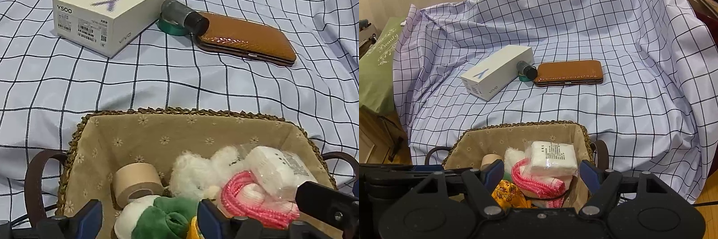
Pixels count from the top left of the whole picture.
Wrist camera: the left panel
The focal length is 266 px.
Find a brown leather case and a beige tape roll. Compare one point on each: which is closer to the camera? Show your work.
Brown leather case: at (249, 36), depth: about 33.1 cm
Beige tape roll: at (135, 183), depth: about 24.6 cm
Comparison: 24.6 < 33.1
Closer to the camera: beige tape roll
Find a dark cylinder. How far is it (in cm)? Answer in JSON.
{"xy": [183, 15], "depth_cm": 30.5}
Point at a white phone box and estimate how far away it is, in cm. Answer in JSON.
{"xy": [114, 7], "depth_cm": 26.4}
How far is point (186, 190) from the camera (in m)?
0.245
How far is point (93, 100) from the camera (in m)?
0.253
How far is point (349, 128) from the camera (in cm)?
29.9
